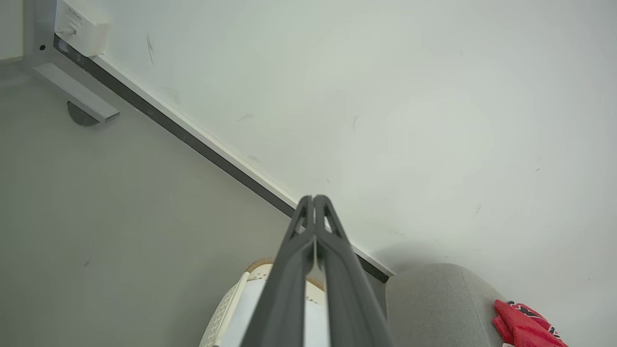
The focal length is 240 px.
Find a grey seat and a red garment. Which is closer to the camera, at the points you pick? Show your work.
Grey seat: pixel (440, 299), depth ≈ 56.4 cm
Red garment: pixel (526, 330), depth ≈ 44.4 cm
Depths: 44.4 < 56.4
Closer to the camera: red garment
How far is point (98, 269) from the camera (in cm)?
39.4
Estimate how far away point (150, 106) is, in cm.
61.2
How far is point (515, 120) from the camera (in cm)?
49.6
